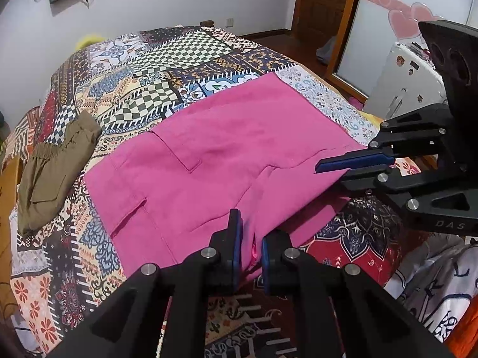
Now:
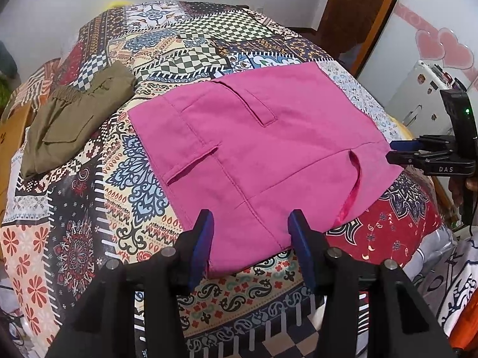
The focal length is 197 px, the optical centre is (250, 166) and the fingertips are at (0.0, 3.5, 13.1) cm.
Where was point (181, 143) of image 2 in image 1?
[120, 198]
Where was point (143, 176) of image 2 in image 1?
[103, 235]
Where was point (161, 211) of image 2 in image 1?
[117, 266]
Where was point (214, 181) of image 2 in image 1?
[146, 230]
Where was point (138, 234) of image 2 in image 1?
[105, 286]
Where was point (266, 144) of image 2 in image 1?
[191, 189]
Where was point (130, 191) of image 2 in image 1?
[95, 250]
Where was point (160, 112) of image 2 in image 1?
[105, 171]
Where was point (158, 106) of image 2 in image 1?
[103, 165]
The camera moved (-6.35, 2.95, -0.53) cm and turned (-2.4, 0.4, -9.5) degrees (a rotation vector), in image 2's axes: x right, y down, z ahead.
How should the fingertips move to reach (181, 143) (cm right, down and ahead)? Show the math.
In image 1: (120, 198)
Lens distortion: too large to triangulate
Estimated depth ~ 15.1 cm
Right of the camera ~ -5.6 cm
Down from the camera ~ -1.8 cm
Offset = (right, down, depth) - fingertips = (-5.6, -1.8, 15.1) - (0.0, 3.5, 13.1) = (-5.6, -5.3, 2.0) cm
Between the fingers? no
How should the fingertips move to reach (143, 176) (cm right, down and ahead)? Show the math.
In image 1: (103, 235)
Lens distortion: too large to triangulate
Estimated depth ~ 15.2 cm
Right of the camera ~ -9.3 cm
Down from the camera ~ 0.9 cm
Offset = (right, down, depth) - fingertips = (-9.3, 0.9, 15.2) - (0.0, 3.5, 13.1) = (-9.3, -2.6, 2.1) cm
Between the fingers? no
